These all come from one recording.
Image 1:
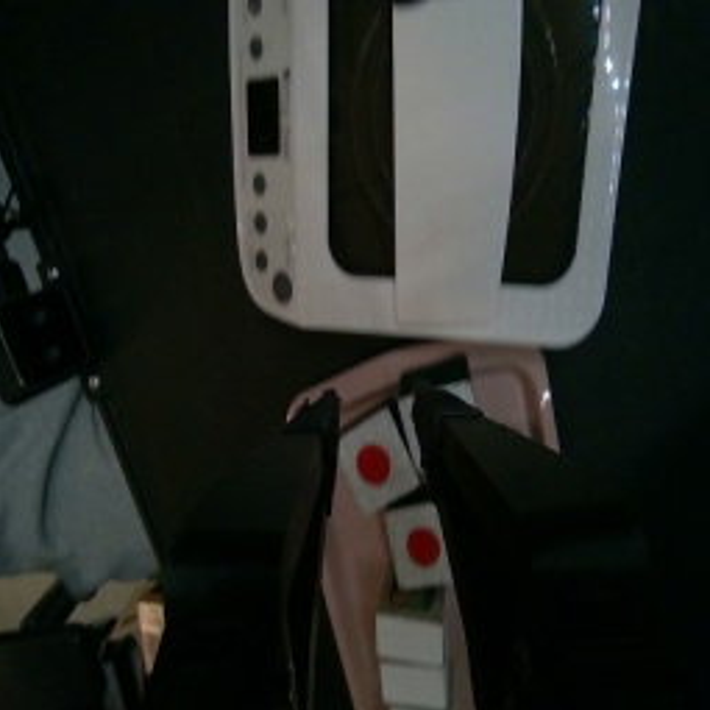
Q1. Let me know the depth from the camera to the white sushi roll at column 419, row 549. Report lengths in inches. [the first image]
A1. approx. 9.7 inches

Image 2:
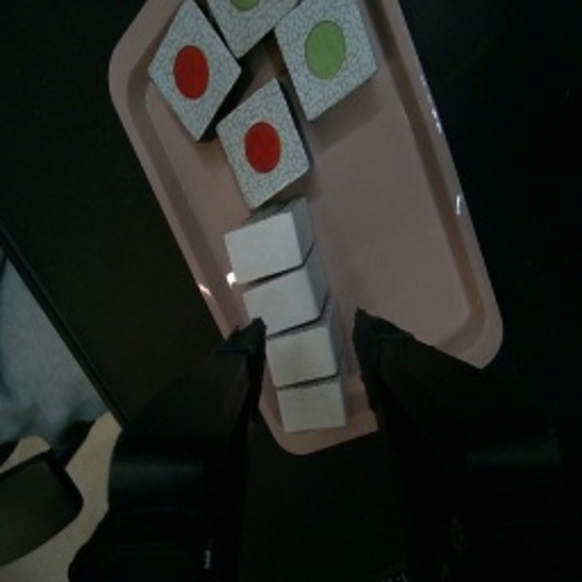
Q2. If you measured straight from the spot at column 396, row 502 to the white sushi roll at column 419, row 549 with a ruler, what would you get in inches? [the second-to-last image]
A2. approx. 0.9 inches

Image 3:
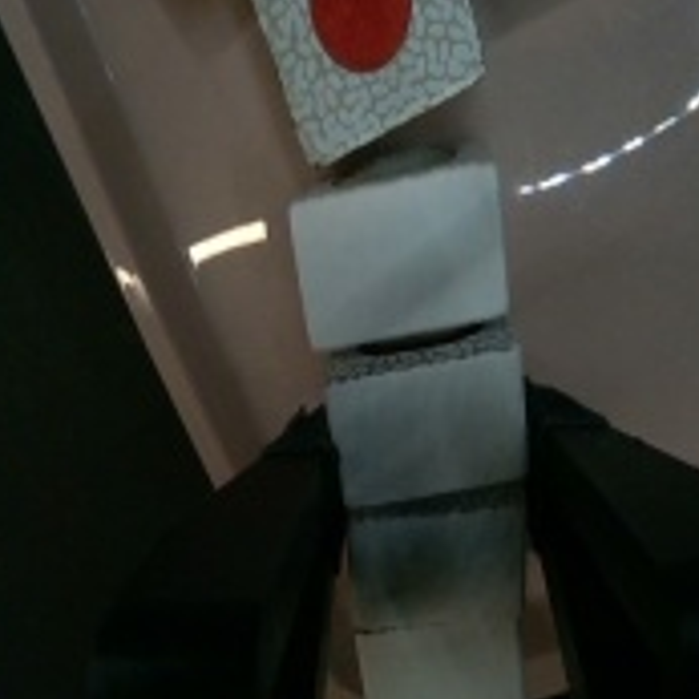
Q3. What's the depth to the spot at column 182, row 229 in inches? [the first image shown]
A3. approx. 10.6 inches

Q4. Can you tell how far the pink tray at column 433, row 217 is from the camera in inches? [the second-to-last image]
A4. approx. 8.0 inches

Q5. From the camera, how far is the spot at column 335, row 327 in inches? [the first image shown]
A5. approx. 10.0 inches

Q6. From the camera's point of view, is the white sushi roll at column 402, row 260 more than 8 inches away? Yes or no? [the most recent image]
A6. no

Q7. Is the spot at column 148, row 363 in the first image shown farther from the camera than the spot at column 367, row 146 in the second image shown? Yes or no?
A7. yes

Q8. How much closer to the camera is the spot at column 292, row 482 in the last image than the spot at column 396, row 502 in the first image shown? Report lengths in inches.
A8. 5.8 inches

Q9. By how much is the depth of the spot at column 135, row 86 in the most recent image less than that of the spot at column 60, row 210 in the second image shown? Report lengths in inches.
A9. 3.6 inches

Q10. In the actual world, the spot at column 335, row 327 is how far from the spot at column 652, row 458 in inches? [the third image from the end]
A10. approx. 7.3 inches

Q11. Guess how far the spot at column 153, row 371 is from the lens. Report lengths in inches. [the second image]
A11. approx. 10.2 inches

